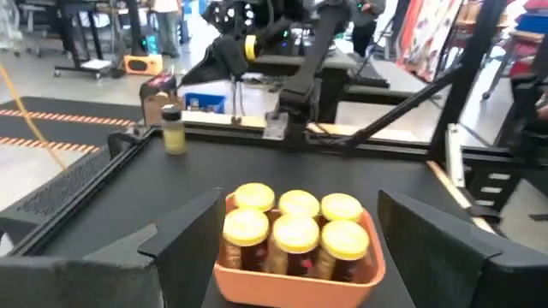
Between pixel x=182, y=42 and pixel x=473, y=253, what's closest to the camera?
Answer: Pixel x=473, y=253.
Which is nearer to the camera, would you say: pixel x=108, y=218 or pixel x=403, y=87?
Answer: Pixel x=108, y=218.
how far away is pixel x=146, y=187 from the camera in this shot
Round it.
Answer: Approximately 53 cm.
